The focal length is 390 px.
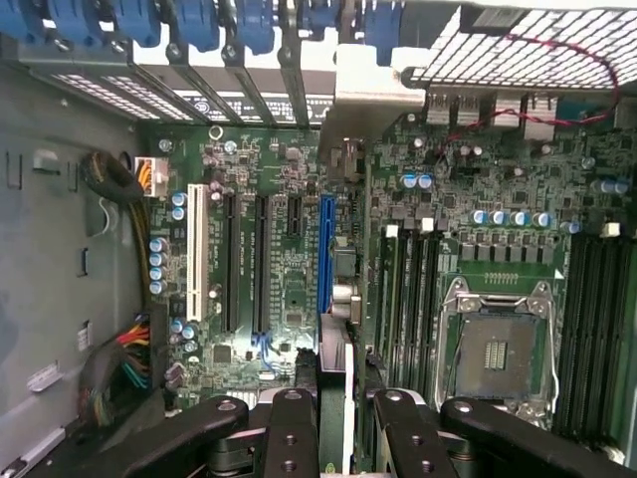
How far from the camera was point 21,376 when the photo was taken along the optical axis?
6.28 inches

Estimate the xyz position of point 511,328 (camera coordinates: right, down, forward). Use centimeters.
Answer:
(12.8, 5.6, 25.7)

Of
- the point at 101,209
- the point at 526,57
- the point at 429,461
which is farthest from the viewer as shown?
the point at 101,209

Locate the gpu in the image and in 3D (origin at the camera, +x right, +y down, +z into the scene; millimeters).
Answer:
(336, 365), at (6, 40, 129)

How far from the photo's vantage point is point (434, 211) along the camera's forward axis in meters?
0.253

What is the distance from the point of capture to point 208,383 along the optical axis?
0.863 feet

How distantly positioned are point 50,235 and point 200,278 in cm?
8.8

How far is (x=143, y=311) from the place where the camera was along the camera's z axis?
245 mm

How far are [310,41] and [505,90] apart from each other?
13.0 centimetres

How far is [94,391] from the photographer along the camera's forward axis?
19.5cm

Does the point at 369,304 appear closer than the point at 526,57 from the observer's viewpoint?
No

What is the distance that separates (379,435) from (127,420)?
163 millimetres

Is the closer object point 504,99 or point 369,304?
point 504,99

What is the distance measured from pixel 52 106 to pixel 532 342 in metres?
0.302

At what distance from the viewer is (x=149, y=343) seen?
0.239m

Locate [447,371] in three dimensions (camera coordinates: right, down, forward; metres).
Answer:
(0.087, 0.086, 0.261)

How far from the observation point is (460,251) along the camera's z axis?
0.252 meters

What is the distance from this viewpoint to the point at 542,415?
0.855ft
